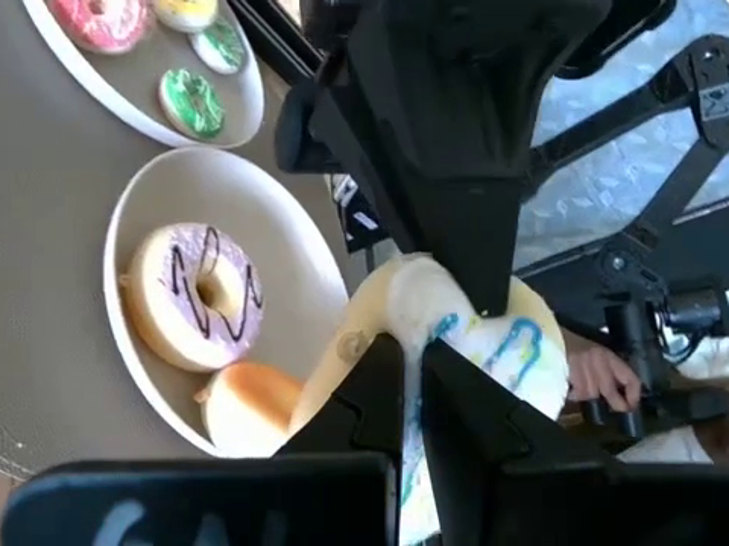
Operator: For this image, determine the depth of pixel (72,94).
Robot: 29.1 cm
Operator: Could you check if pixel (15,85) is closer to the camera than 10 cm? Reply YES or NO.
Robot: NO
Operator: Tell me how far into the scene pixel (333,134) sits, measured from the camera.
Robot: 12.6 cm
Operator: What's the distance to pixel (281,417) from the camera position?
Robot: 25.9 cm
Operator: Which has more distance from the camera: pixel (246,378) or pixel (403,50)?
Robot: pixel (246,378)
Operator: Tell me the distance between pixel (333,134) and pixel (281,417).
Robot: 17.8 cm
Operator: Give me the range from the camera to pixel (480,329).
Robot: 12.5 cm
